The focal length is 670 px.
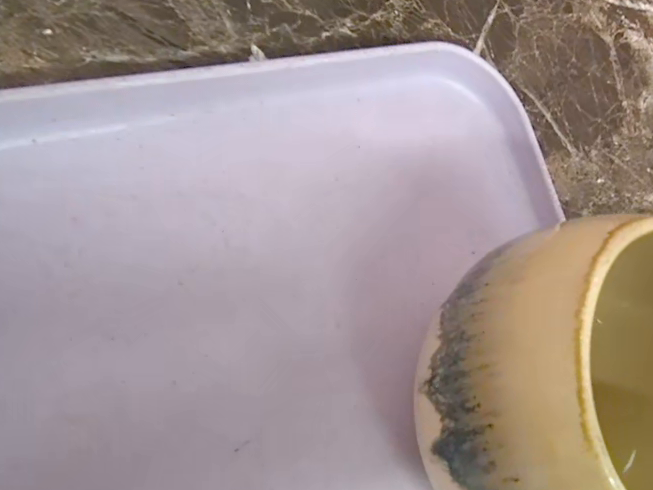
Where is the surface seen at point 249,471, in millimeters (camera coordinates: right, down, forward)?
(-21, 61, 196)

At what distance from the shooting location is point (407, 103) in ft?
0.837

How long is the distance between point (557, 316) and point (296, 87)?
0.398 feet

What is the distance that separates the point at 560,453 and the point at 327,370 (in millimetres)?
89

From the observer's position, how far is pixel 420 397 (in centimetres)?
18.1

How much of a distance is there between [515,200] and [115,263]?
0.145 m

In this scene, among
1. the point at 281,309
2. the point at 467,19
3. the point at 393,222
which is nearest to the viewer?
the point at 281,309

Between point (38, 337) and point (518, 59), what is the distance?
20.8 cm

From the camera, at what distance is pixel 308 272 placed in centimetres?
22.2

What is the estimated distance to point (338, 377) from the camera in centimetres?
21.5

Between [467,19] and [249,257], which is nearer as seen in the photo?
[249,257]

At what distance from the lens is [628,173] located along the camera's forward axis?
0.302 m

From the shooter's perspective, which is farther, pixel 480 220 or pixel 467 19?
pixel 467 19

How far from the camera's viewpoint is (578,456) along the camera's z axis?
5.43 inches

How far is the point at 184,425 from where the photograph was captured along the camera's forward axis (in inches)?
7.64

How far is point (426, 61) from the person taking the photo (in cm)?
25.6

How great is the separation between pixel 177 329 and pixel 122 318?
0.014 meters

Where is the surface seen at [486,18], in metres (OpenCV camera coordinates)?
(0.069, -0.088, 0.290)

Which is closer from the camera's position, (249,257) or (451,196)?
(249,257)

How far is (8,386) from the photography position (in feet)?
0.601

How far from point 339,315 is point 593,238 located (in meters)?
0.091

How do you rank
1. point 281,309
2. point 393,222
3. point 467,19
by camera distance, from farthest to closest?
1. point 467,19
2. point 393,222
3. point 281,309

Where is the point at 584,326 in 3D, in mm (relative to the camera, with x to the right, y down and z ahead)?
(57, 17, 142)
